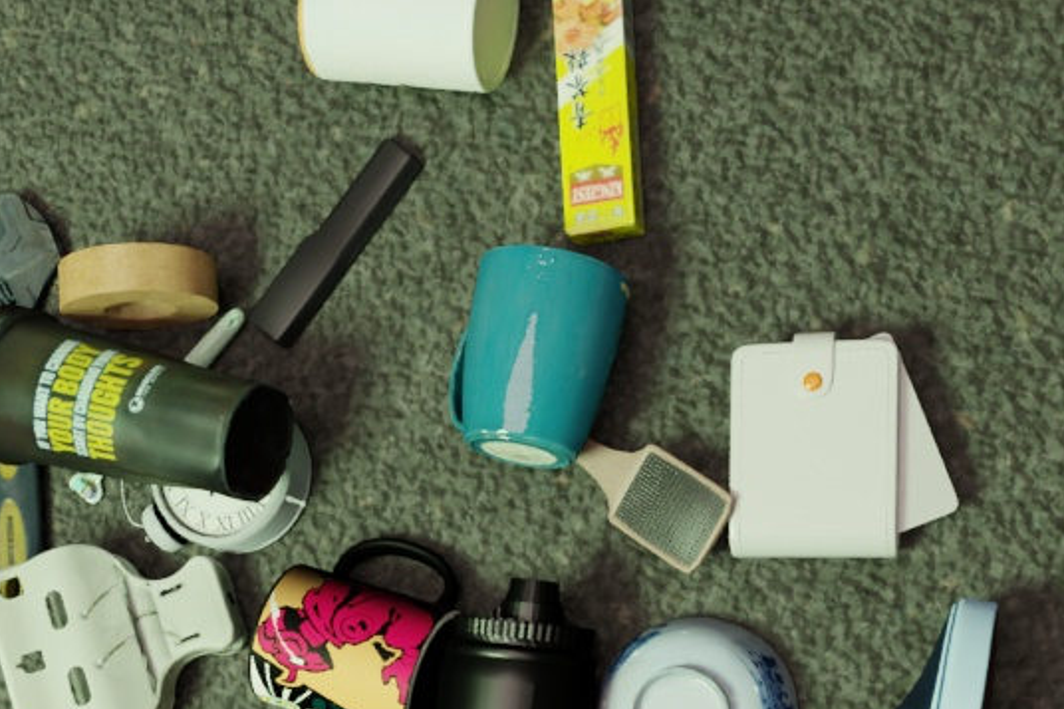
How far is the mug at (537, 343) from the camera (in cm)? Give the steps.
Edges: (563, 248), (507, 462)
True span ≈ 12.2 cm
Span in pixels = √((563 - 507)² + (462 - 248)²) = 221 px
Focal length ≈ 1820 px
Depth = focal length × true span / span in pixels = 1820 × 12.2 / 221 = 100.5 cm
